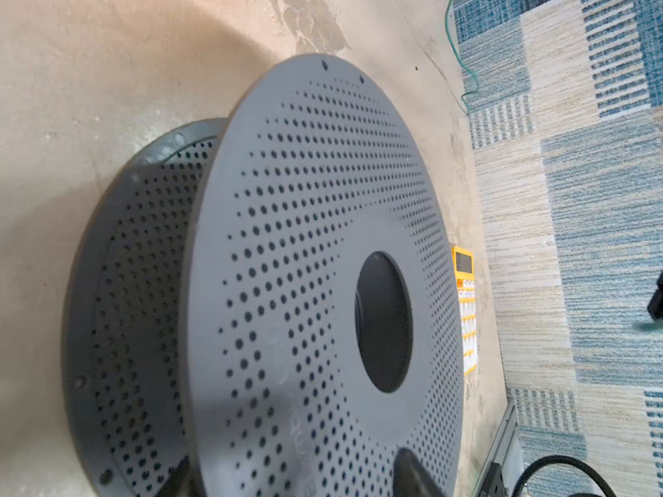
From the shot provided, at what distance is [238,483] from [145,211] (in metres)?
0.10

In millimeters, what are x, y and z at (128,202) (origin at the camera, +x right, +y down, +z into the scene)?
(-74, -15, 128)

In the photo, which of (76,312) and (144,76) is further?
(144,76)

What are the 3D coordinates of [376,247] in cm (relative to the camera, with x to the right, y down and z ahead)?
(1.8, 0.0, 15.2)

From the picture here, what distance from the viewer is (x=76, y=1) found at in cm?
12.7

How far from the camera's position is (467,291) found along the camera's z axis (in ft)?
1.50

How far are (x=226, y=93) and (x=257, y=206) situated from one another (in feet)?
0.38

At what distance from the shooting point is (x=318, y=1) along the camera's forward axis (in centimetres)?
27.7

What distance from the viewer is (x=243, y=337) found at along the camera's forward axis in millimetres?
81

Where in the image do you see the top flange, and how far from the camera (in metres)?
(309, 264), 0.109 metres

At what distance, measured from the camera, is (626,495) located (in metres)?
0.63

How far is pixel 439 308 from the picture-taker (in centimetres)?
20.3

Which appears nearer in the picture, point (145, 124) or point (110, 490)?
point (110, 490)

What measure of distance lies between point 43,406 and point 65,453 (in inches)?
0.62

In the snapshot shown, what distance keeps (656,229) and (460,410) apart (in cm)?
59.1

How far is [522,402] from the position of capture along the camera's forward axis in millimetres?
704

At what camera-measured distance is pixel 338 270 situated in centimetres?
12.2

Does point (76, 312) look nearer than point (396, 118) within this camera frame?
Yes
